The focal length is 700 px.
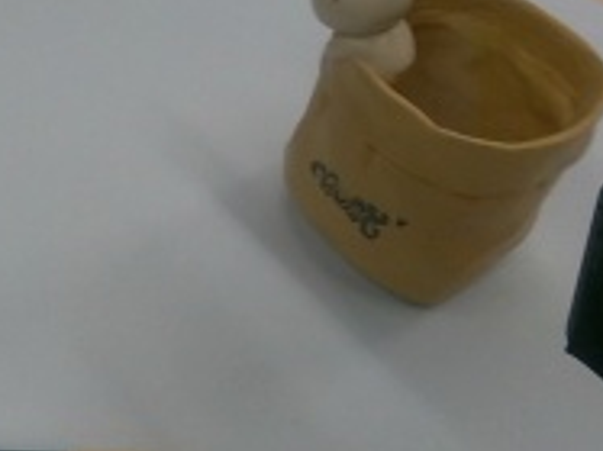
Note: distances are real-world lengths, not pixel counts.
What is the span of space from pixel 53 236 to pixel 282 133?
10.3 cm

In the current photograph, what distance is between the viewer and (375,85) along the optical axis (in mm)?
197

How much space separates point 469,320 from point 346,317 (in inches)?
1.59

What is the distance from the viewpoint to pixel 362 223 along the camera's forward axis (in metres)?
0.23

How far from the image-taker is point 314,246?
0.26 metres

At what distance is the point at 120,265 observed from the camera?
0.24 metres

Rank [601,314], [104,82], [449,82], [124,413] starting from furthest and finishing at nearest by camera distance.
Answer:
[104,82] > [449,82] > [124,413] > [601,314]

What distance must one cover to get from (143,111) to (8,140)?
0.06 metres

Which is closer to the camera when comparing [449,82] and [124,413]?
[124,413]

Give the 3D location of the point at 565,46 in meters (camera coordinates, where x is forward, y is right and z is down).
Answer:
(0.221, 0.076, -0.052)

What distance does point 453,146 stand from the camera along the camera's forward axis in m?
0.19

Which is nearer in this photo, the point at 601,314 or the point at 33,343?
the point at 601,314

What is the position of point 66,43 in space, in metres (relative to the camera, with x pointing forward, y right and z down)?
(0.312, -0.108, -0.085)

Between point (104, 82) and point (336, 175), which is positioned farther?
point (104, 82)

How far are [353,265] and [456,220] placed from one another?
1.84 inches

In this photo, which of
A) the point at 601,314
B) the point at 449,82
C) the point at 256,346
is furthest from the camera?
the point at 449,82

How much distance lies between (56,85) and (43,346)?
0.423 ft

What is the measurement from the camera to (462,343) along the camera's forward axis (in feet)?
0.79

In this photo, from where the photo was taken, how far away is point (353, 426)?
0.708 ft

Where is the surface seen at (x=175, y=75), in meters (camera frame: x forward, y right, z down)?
(0.306, -0.056, -0.066)

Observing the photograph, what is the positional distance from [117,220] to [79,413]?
0.249 feet

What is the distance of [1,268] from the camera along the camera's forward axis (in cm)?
23.3

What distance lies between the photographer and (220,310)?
0.769 feet
